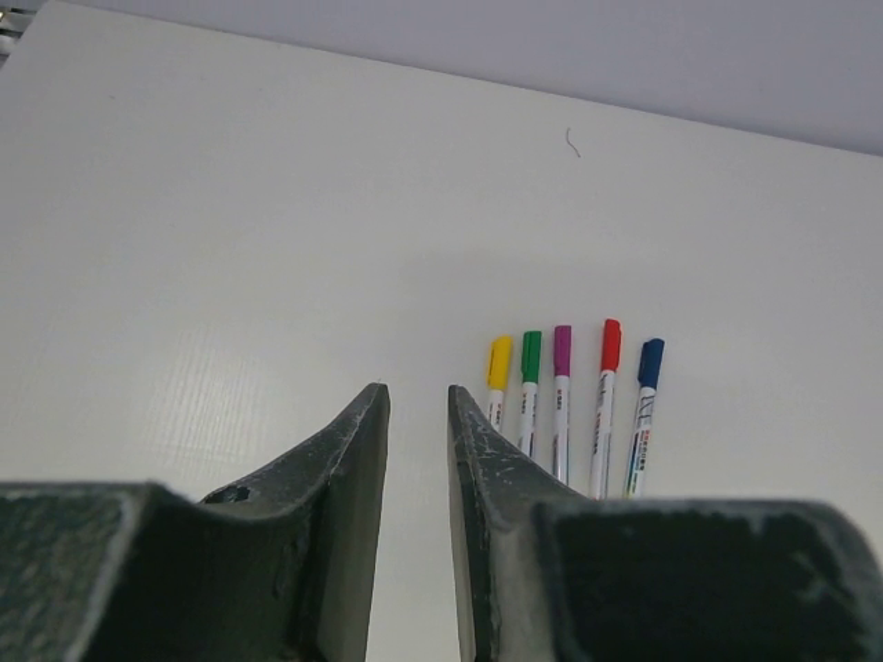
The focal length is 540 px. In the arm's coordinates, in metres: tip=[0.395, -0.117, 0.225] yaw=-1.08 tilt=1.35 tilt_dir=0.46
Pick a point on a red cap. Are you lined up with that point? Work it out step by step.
Red cap: pixel (611, 327)
Where the gripper would land if lowered straight down: (390, 518)
Gap right in the picture ≈ 0.156 m
Gap up in the picture ≈ 0.139 m
Picture right, in the arm's axes = (cos(yaw), sin(yaw)) = (cos(-1.08), sin(-1.08)) = (0.471, -0.882)
Picture up, in the arm's axes = (-sin(yaw), cos(yaw)) = (0.882, 0.471)
Move = gap right × picture right + gap up × picture up = 0.156 × (0.471, -0.882) + 0.139 × (0.882, 0.471) = (0.196, -0.072) m
Goal = tip + move = (0.395, -0.117) + (0.196, -0.072) = (0.591, -0.189) m
Distance to move = √(0.196² + (-0.072)²) = 0.209 m
Lined up (within 0.02 m)? 0.209 ≥ 0.02, so no
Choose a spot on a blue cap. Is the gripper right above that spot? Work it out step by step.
Blue cap: pixel (651, 352)
Where the gripper would land if lowered straight down: (390, 518)
Gap right in the picture ≈ 0.185 m
Gap up in the picture ≈ 0.122 m
Picture right, in the arm's axes = (cos(yaw), sin(yaw)) = (cos(-1.08), sin(-1.08)) = (0.471, -0.882)
Picture up, in the arm's axes = (-sin(yaw), cos(yaw)) = (0.882, 0.471)
Move = gap right × picture right + gap up × picture up = 0.185 × (0.471, -0.882) + 0.122 × (0.882, 0.471) = (0.195, -0.106) m
Goal = tip + move = (0.395, -0.117) + (0.195, -0.106) = (0.590, -0.223) m
Distance to move = √(0.195² + (-0.106)²) = 0.222 m
Lined up (within 0.02 m)? 0.222 ≥ 0.02, so no
